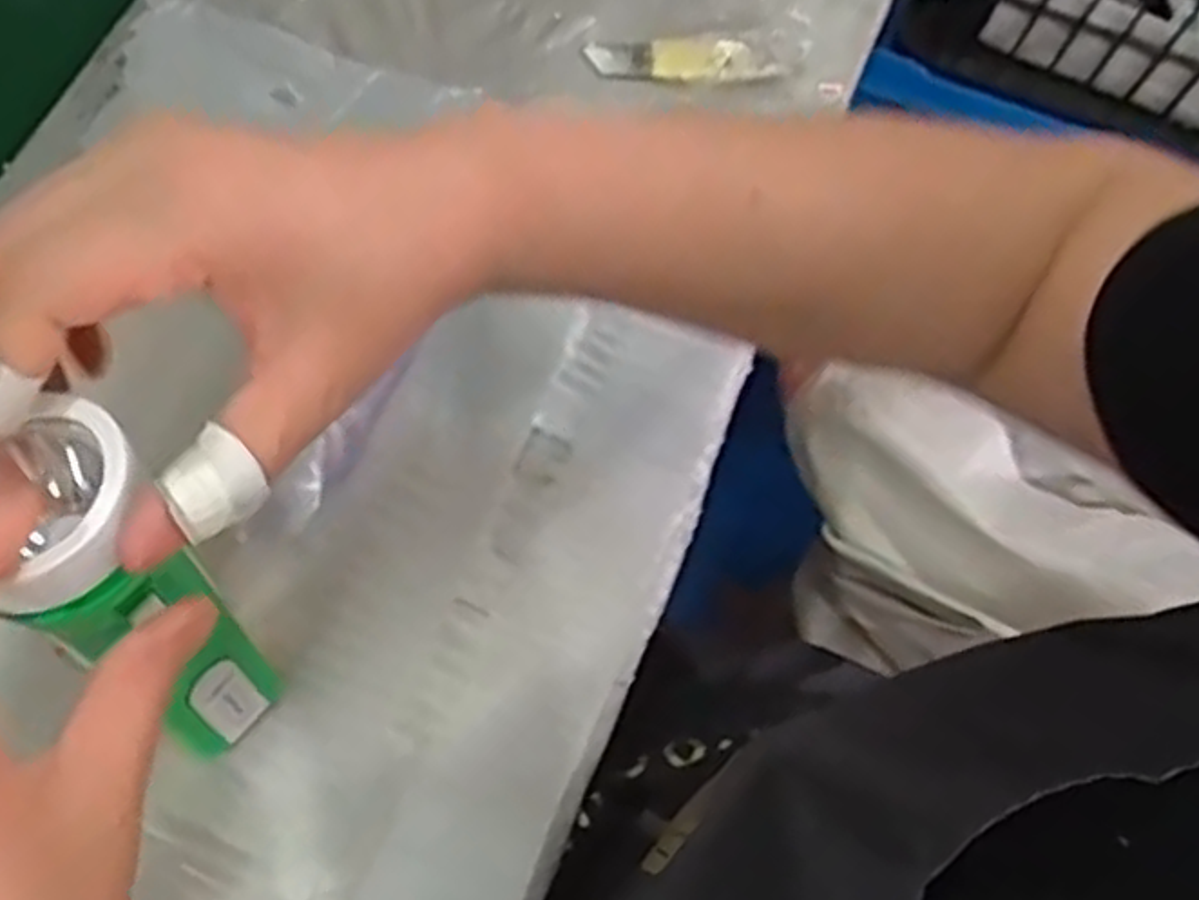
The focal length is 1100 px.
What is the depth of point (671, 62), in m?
0.524
